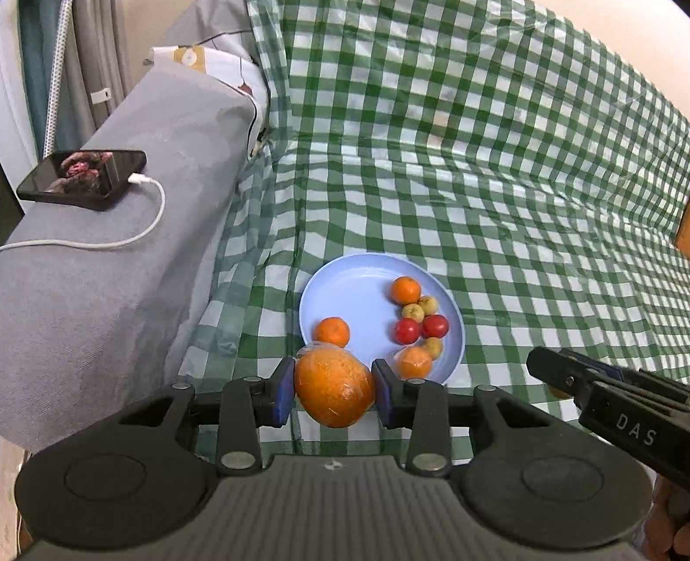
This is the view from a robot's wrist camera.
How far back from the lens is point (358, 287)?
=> About 15.8 in.
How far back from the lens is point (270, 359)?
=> About 12.9 in.
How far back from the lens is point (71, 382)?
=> About 6.1 in.
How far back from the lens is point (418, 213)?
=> About 20.4 in.
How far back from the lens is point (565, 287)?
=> About 19.0 in.
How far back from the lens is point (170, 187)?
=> About 11.1 in.
